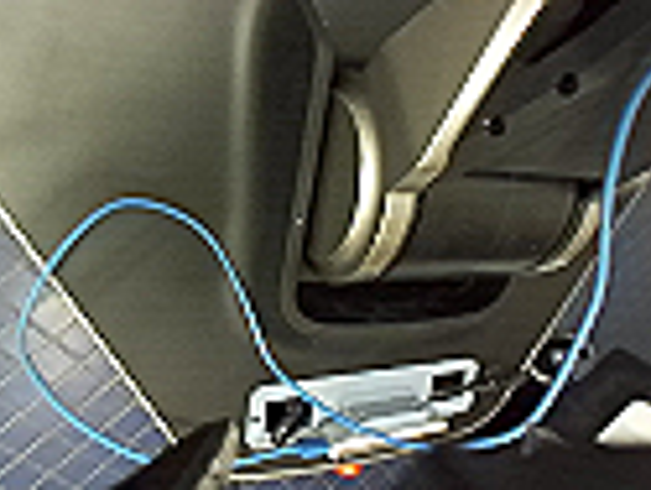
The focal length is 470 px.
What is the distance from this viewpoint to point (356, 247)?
0.255 m

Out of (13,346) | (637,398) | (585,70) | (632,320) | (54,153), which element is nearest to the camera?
(585,70)

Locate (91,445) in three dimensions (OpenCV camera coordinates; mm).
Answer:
(-341, 292, 644)

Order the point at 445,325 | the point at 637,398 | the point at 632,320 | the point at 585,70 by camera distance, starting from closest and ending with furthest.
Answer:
1. the point at 585,70
2. the point at 445,325
3. the point at 637,398
4. the point at 632,320

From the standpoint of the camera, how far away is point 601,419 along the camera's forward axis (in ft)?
2.796

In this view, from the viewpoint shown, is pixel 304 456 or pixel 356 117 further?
pixel 304 456

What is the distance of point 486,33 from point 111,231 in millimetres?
210

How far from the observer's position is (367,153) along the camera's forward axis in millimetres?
243

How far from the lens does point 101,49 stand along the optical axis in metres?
0.240

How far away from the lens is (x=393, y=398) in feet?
1.262

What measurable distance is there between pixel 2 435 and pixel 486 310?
0.623m

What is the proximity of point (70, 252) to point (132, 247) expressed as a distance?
3.3cm

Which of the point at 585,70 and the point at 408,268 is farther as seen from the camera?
the point at 408,268

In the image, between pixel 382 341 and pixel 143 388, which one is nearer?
pixel 143 388

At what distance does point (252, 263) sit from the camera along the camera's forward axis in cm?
29.3

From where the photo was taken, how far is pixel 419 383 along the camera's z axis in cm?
39.9

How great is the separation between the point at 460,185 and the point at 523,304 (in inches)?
8.93

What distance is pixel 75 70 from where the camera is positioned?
236mm

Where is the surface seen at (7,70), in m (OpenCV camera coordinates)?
(-0.158, -0.087, 0.221)

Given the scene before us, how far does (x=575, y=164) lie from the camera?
0.243 m

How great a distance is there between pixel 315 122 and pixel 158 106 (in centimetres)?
8.9

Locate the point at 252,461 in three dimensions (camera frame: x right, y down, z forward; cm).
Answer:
(-5.3, 15.7, 33.1)

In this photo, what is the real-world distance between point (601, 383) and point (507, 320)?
0.605 metres
